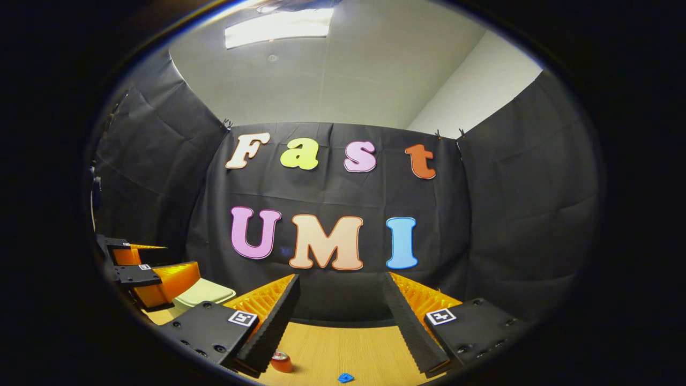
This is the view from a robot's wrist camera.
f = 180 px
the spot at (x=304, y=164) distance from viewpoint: 97 centimeters
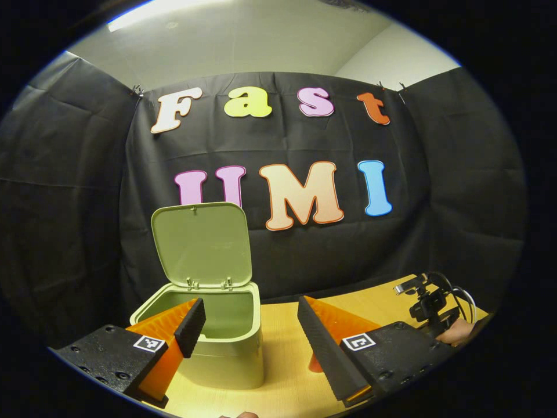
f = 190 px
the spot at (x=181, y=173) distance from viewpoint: 66 centimeters
